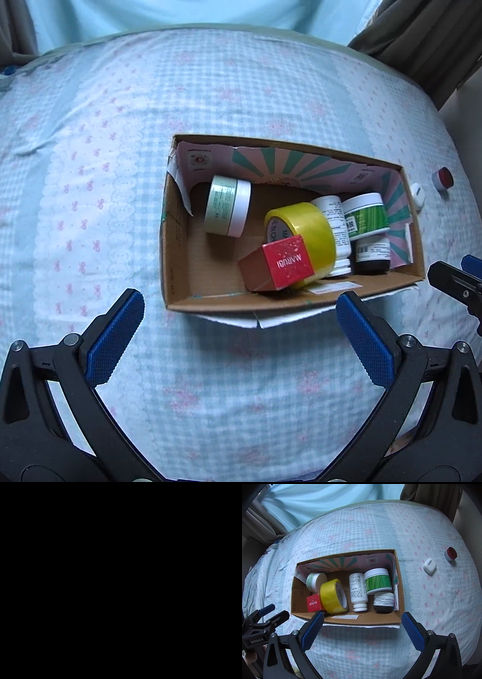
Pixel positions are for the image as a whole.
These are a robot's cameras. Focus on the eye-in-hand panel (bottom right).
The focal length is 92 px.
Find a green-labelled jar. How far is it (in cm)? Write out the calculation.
Location: (378, 581)
Edges: (365, 583), (389, 578)
Size in the image = √((389 - 365)² + (583 - 578)²) = 25 px
Physical size ≈ 6.4 cm
Distance from the camera = focal length · physical size / size in the image = 92 · 6.4 / 25 = 23.6 cm
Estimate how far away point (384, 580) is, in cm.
21.9
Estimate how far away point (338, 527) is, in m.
0.385
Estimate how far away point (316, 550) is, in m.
0.374
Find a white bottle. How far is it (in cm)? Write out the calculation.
Location: (358, 590)
Edges: (355, 573), (361, 611)
Size in the image = √((361 - 355)² + (611 - 573)²) = 38 px
Physical size ≈ 10.6 cm
Distance from the camera = focal length · physical size / size in the image = 92 · 10.6 / 38 = 25.7 cm
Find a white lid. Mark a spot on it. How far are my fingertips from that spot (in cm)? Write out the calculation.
Where the fingertips would meet: at (362, 611), depth ≈ 12.9 cm
White lid: at (377, 571), depth ≈ 22.5 cm
Forward = object depth - fingertip depth = 22.5 - 12.9 = 9.6 cm
Right of the fingertips ≈ 3.7 cm
Down from the fingertips ≈ -7.3 cm
Total distance = √(forward² + right² + down²) = √(9.6² + 3.7² + (-7.3)²) = 12.6 cm
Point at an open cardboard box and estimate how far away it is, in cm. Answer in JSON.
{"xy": [399, 580], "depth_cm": 18.1}
